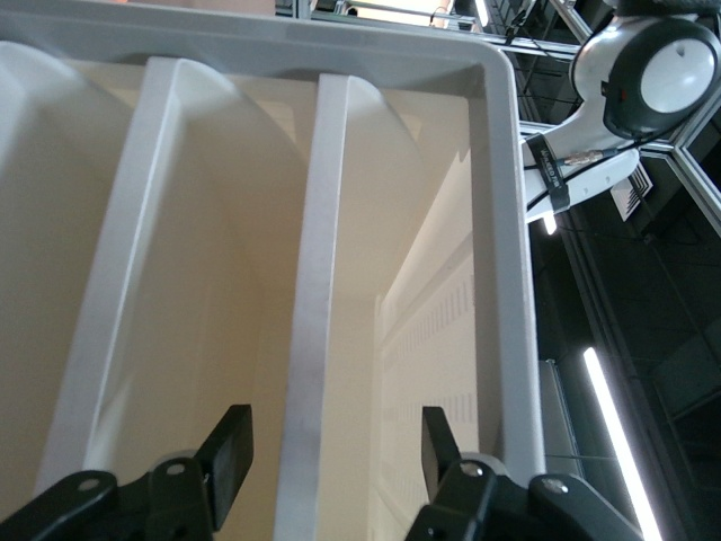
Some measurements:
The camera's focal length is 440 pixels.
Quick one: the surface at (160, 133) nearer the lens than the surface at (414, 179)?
yes
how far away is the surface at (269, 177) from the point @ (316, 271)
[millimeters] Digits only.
116
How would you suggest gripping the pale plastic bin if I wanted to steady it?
Hold it by the sturdy outer rim, keeping clear of the black gripper fingers.
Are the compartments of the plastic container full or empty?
The visible parts look empty
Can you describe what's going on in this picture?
A pale plastic container with dividers fills most of the view, with black gripper fingers poking in along the bottom edge. In the upper right there is a white and black robot arm, with metal framing around it. Bright strip lights shine against a dark ceiling in the background.
